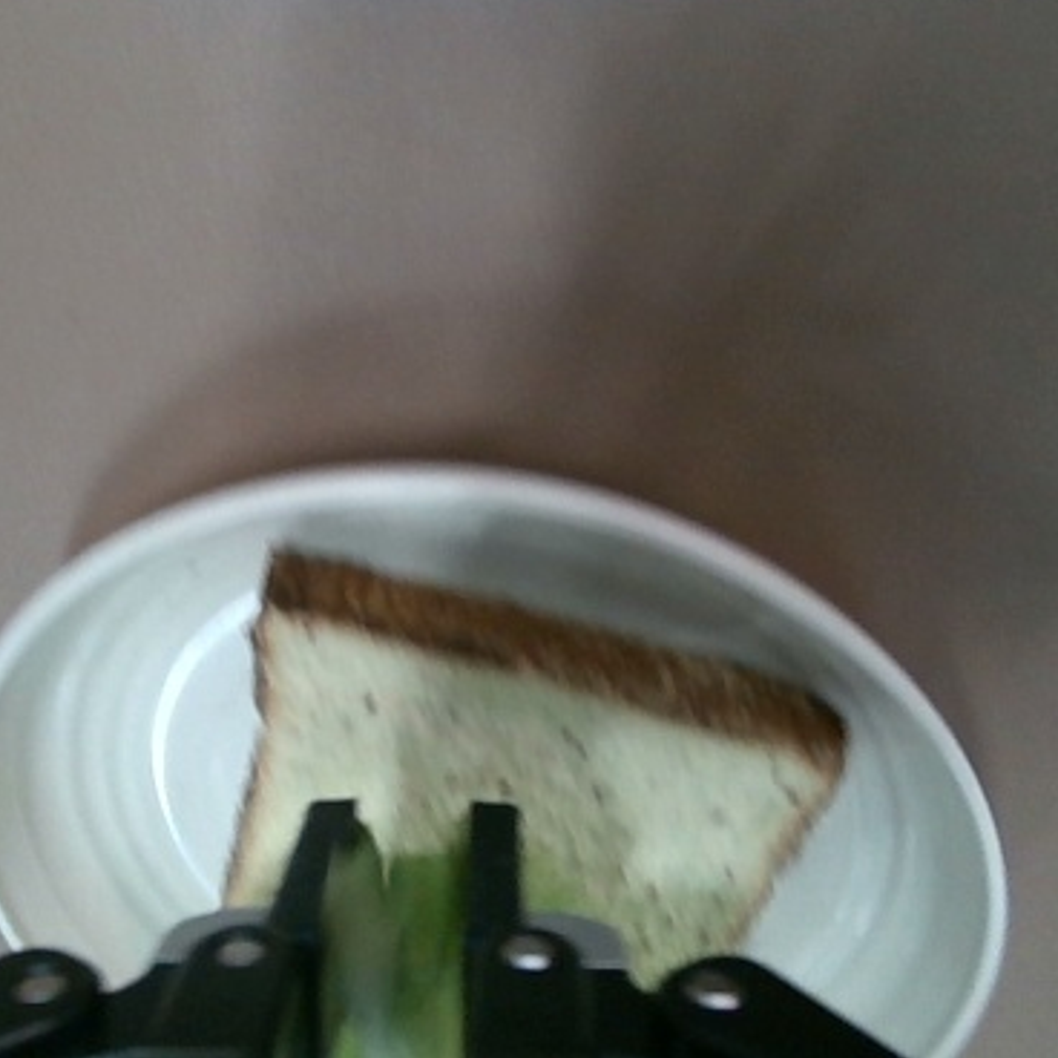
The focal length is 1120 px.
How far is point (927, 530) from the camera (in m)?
0.187
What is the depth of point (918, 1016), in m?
0.215
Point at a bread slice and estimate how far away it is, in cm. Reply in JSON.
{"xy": [671, 777], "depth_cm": 20.0}
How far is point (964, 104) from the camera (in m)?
0.153
